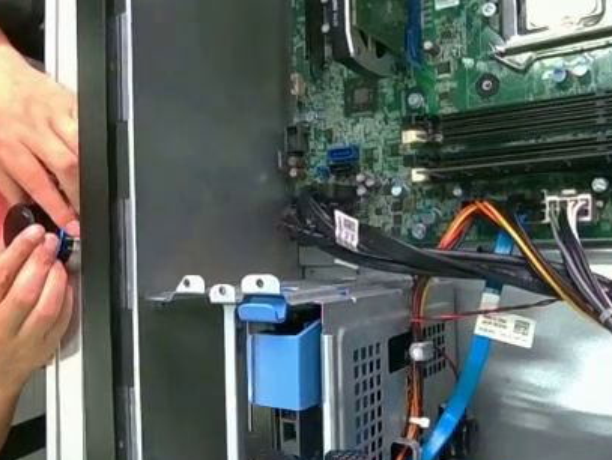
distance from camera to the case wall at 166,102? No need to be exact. around 27 cm
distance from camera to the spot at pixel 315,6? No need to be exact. around 37 cm
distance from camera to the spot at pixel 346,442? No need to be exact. around 23 cm
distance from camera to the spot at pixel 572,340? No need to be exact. around 31 cm
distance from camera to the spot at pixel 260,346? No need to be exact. around 22 cm
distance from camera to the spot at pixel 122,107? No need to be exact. around 25 cm
